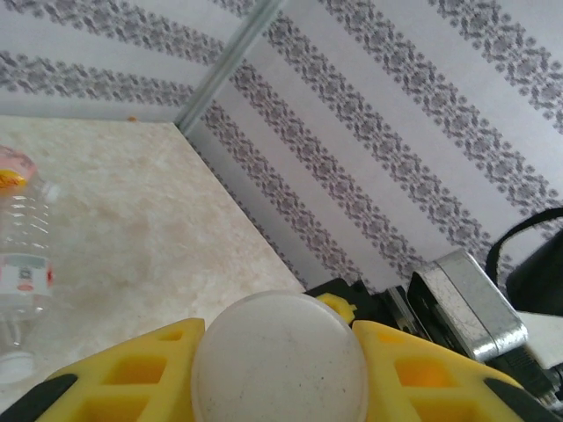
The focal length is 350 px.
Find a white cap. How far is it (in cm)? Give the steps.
Pixel: (16, 364)
Endpoints: (17, 352), (17, 381)
Size in the image = 381 − 352 = 29 px
Real size ≈ 2.9 cm
Distance = focal length × real size / size in the image = 350 × 2.9 / 29 = 35.0 cm
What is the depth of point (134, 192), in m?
0.641
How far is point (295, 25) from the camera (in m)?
0.768
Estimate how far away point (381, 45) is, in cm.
70.0
